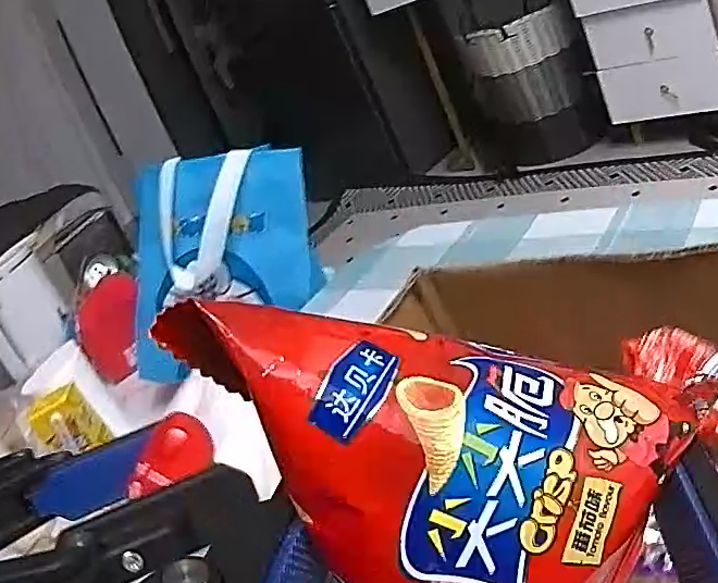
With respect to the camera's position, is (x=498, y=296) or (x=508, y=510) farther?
(x=498, y=296)

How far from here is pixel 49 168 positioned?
11.668ft

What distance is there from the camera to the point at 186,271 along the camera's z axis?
0.760 metres

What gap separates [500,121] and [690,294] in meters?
2.032

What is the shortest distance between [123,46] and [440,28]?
5.928ft

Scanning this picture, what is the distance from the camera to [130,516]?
144 mm

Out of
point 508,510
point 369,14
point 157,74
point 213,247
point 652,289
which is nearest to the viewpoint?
point 508,510

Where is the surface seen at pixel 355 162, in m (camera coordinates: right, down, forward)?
(-0.022, -0.502, 2.592)

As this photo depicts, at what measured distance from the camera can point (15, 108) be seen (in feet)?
11.071

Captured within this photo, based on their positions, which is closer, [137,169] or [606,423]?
[606,423]

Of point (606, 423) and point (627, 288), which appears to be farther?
point (627, 288)

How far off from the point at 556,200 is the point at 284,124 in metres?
1.293

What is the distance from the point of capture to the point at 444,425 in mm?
96

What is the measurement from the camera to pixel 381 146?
2434 millimetres

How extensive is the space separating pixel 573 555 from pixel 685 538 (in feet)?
0.059

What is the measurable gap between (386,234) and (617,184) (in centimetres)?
79.6

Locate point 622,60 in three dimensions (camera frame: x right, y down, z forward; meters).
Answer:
(0.766, -0.698, 1.797)

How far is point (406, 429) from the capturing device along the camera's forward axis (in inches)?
3.75

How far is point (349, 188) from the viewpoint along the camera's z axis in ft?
8.924

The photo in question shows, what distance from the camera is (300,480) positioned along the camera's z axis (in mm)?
97

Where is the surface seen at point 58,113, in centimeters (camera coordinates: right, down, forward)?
(-179.7, -99.8, 352.9)

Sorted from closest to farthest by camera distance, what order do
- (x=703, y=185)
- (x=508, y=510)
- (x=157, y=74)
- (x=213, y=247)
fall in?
(x=508, y=510), (x=213, y=247), (x=703, y=185), (x=157, y=74)
